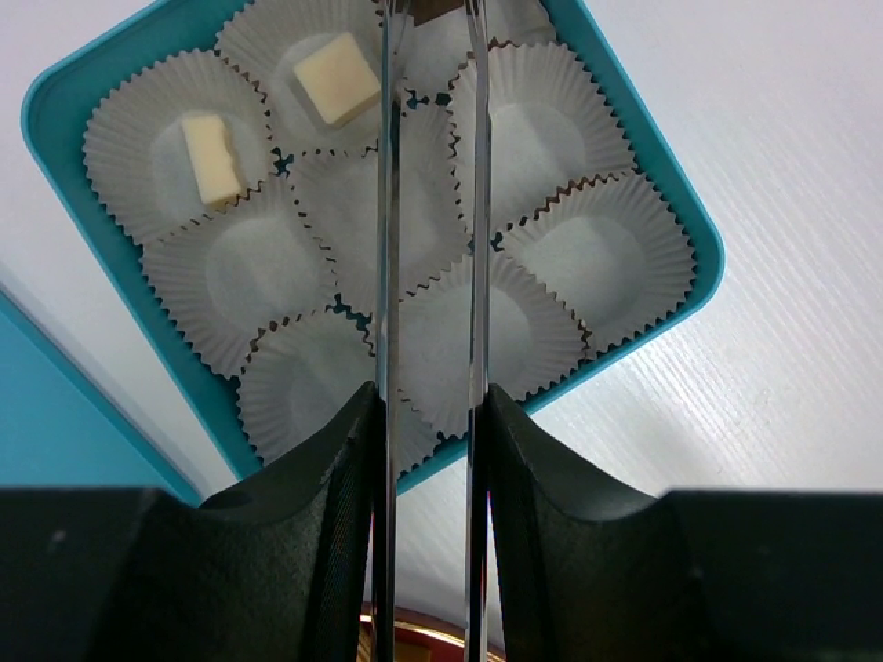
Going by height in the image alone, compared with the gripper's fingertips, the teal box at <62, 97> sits higher.
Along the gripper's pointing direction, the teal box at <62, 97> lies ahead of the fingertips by 4.1 inches.
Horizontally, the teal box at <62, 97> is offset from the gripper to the left.
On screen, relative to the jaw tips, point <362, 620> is lower.
